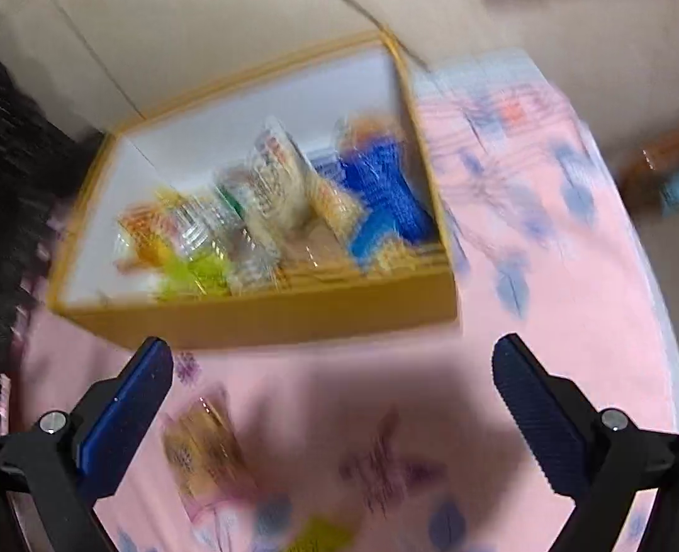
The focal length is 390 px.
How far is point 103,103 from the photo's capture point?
17.21 inches

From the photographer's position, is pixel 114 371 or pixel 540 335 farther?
pixel 114 371

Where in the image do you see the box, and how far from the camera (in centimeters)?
[276, 315], 24.1 centimeters

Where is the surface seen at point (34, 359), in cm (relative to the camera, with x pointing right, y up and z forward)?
(-41.2, -12.8, 40.0)

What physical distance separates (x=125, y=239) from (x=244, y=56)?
25.8cm

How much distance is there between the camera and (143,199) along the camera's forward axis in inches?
16.17

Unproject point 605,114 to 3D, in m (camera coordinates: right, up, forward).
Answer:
(0.439, 0.248, 0.485)

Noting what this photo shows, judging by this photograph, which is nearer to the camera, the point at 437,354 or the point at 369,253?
the point at 437,354

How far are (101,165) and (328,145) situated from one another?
0.26 meters

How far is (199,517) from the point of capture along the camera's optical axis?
269 mm

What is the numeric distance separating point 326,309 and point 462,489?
159 mm

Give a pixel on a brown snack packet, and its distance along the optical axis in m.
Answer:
(207, 447), 0.269 m

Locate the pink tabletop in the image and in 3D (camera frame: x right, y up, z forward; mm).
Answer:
(559, 321), at (165, -39, 258)

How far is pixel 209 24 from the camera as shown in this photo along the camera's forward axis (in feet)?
1.18

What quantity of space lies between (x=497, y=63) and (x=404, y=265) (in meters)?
0.37

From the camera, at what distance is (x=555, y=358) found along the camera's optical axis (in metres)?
0.25

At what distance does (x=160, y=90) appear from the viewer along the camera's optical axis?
0.43 metres

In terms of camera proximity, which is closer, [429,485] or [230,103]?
[429,485]

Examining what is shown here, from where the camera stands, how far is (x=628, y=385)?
21.7 cm

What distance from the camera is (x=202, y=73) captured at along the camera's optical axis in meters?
0.42
